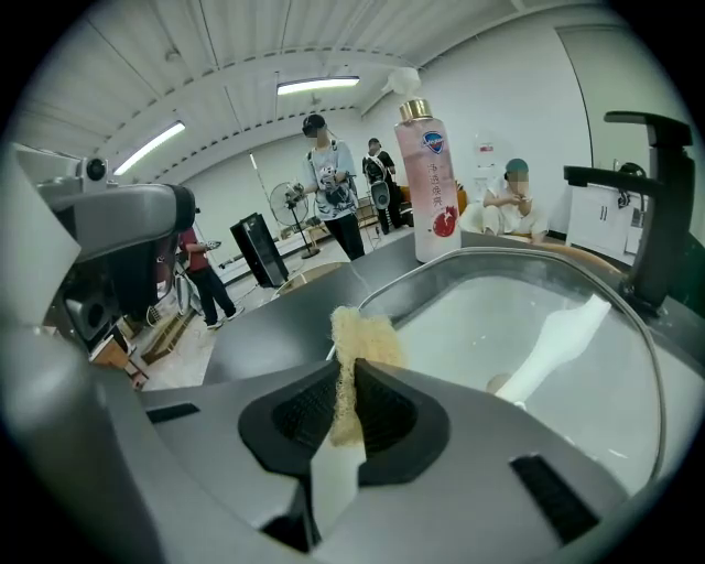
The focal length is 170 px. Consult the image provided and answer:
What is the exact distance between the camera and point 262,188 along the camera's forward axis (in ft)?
10.565

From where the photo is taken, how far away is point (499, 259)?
0.184m

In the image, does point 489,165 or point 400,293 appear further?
point 489,165

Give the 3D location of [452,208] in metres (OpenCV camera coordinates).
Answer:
(0.130, -0.091, 0.188)

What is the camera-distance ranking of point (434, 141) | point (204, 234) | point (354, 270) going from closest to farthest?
point (434, 141), point (354, 270), point (204, 234)

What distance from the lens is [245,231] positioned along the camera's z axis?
1912mm

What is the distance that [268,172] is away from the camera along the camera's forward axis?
312.4 centimetres

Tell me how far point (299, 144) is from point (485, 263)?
445.6 centimetres

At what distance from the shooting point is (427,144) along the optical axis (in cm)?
14.9

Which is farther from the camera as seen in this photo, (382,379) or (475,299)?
(475,299)

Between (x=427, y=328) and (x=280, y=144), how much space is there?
448.9 cm

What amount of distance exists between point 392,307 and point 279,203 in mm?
3234

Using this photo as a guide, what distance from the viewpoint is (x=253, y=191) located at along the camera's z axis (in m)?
3.160

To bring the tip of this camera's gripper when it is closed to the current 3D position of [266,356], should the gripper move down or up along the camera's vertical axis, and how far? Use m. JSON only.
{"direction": "down", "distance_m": 0.035}

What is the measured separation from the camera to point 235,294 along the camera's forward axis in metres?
2.732

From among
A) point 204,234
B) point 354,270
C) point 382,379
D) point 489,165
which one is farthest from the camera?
point 204,234

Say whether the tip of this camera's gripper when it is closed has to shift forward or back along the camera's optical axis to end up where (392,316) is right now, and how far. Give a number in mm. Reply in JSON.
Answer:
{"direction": "forward", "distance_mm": 62}

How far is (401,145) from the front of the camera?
0.169m

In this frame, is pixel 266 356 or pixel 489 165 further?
pixel 489 165

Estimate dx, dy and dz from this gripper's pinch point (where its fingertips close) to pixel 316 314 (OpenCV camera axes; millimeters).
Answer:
(-39, -7, 101)

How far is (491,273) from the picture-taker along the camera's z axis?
17.4cm

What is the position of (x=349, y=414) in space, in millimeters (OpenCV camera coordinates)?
(-2, 83, 84)

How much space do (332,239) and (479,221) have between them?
2.951 m

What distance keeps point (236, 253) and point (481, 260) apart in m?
4.482

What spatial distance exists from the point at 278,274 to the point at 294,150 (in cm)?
301.6

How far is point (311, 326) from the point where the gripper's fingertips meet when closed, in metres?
0.094

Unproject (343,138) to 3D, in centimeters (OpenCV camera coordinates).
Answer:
(-22.2, -336.1, 325.5)
